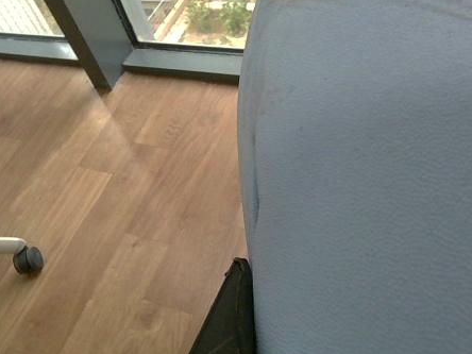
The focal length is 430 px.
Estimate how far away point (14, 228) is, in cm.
94.8
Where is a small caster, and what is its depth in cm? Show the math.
Location: (28, 262)
Edge pixels: (24, 248), (32, 272)
Span in pixels = √((32 - 24)² + (272 - 248)²) = 25 px
Actual span ≈ 5.2 cm
Depth = focal length · actual span / span in pixels = 430 · 5.2 / 25 = 89.4 cm
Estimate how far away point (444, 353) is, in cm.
6.0
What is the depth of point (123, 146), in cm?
103.5
